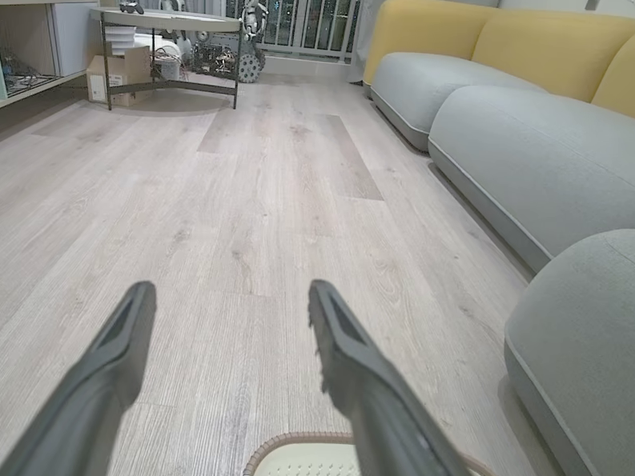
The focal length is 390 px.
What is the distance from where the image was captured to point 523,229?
1.151m

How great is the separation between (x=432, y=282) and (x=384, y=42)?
2299 millimetres

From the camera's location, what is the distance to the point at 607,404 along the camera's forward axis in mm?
534

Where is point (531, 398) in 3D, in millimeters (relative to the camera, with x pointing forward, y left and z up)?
(669, -331, -253)

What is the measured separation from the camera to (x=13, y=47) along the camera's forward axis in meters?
1.616

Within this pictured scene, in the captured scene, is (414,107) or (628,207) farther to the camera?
(414,107)

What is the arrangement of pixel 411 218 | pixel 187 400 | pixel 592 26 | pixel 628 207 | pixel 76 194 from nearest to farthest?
pixel 187 400, pixel 628 207, pixel 76 194, pixel 411 218, pixel 592 26

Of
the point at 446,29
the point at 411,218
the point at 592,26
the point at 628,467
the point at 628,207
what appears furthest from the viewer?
the point at 446,29

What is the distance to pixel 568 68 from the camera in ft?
6.352

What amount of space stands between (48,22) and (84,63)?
1.016 feet

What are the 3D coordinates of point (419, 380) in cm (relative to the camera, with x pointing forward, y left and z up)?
(77.1, -18.7, -26.7)

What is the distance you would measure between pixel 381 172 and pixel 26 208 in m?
1.325

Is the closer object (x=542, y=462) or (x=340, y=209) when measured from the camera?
(x=542, y=462)

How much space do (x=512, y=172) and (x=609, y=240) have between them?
0.662 metres

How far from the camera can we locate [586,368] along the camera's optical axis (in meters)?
0.574

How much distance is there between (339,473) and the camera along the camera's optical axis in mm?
478

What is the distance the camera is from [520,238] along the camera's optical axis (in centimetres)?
115.5

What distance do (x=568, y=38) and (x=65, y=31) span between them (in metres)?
2.336

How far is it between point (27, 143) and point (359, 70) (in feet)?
9.246

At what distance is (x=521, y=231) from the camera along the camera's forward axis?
1.158 m

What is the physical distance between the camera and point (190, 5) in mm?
3177

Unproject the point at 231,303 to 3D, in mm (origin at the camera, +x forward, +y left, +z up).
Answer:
(843, 191, -144)

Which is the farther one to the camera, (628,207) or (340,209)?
(340,209)
